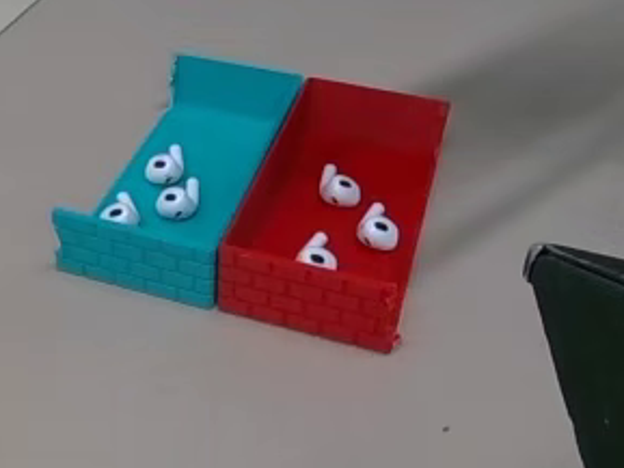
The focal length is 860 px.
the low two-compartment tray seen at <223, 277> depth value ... 316 mm
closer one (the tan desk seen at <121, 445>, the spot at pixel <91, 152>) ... the tan desk seen at <121, 445>
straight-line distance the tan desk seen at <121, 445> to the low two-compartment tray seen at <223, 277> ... 74 mm
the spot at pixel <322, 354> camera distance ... 311 mm
